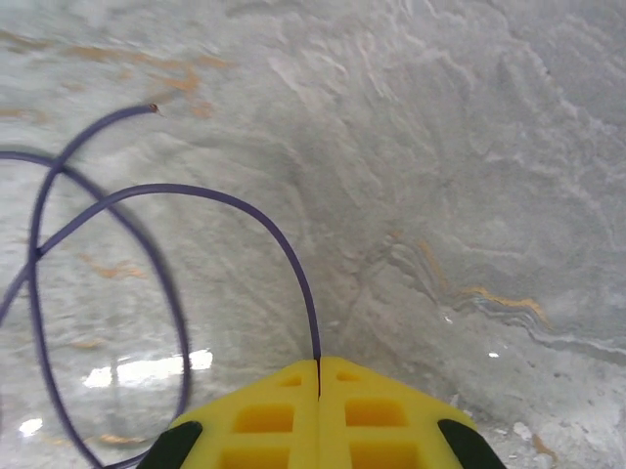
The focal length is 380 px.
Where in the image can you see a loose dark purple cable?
[176,186]

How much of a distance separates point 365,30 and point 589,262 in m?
0.078

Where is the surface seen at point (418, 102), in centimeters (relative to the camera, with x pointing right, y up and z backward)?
(2.4, 3.1, -8.8)

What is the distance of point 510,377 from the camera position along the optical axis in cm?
9.9

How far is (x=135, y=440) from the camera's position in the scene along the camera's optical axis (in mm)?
102

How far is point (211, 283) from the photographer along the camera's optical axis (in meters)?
0.095

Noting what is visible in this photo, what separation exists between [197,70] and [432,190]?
0.202 feet

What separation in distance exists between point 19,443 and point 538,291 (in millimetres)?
142

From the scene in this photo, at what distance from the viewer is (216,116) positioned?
0.089m

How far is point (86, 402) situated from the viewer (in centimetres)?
10.0

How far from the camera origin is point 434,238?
0.306 feet

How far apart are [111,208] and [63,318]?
0.104 feet

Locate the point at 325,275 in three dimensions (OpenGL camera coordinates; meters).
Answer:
(0.003, -0.010, -0.095)

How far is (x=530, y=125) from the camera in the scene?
89 millimetres

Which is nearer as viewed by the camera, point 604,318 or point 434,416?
point 434,416

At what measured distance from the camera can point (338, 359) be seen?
89 millimetres

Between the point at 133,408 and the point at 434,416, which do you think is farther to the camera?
the point at 133,408
